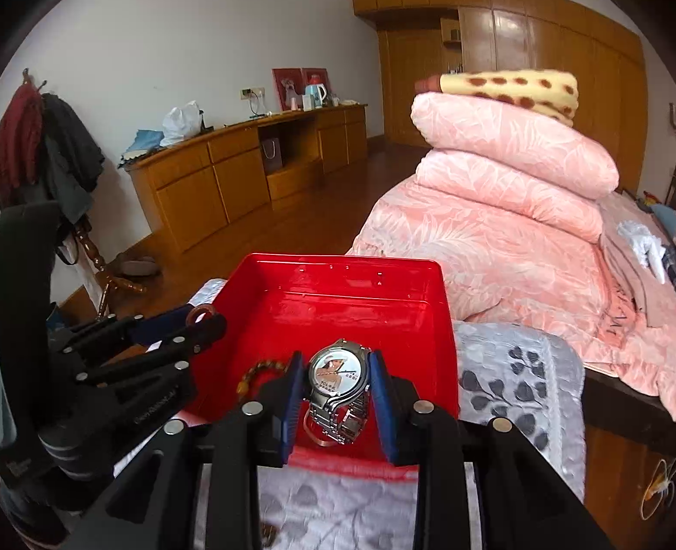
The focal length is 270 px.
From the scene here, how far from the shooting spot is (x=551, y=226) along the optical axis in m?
0.581

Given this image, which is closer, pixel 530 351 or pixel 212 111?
pixel 530 351

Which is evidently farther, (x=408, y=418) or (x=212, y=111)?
(x=212, y=111)

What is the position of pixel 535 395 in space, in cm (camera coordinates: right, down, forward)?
(21.7, 12.7, 20.8)

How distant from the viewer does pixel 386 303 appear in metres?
0.339

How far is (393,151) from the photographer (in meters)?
3.076

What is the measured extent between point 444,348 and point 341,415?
16.3 cm

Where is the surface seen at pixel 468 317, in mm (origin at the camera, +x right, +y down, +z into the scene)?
(320, 101, 590)

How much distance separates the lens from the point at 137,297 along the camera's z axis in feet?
3.888

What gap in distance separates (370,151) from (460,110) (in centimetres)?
275.0

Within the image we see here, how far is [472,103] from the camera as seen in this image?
1.817ft

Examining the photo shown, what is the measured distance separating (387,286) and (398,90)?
12.808ft

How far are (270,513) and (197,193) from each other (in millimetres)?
1552

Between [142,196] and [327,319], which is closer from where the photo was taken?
[327,319]

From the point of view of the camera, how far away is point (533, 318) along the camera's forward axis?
1.649 feet

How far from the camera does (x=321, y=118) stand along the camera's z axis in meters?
1.932

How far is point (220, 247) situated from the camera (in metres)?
1.454

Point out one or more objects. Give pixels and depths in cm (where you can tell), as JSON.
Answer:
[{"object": "thin ring", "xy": [317, 432]}, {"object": "silver wristwatch", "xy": [338, 375], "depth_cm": 11.2}]
